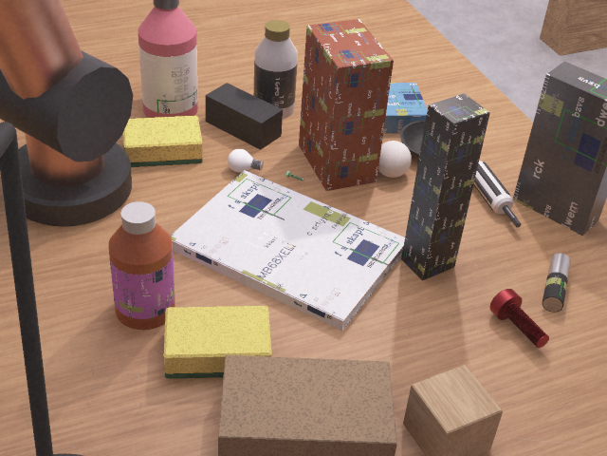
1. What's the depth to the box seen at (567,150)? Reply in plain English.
Maybe 96.9 cm.
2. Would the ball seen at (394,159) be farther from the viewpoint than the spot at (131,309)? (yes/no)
yes
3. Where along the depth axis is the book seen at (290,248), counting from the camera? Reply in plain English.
About 94.2 cm.
